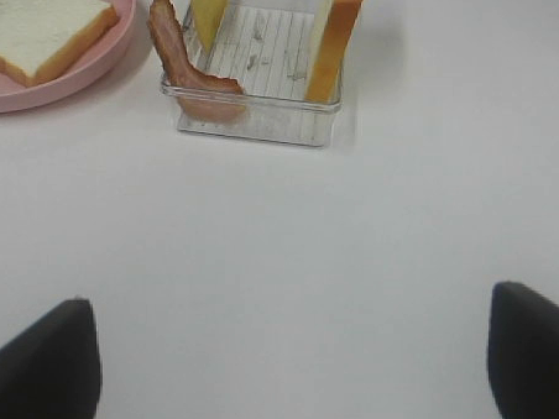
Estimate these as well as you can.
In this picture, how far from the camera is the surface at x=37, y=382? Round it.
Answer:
9 centimeters.
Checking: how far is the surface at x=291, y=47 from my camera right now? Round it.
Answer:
55 centimeters.
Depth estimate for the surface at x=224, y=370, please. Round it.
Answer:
37 centimeters.
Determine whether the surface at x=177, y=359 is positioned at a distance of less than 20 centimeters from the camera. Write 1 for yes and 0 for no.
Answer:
0
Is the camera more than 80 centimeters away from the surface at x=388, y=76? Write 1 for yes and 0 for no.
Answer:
0
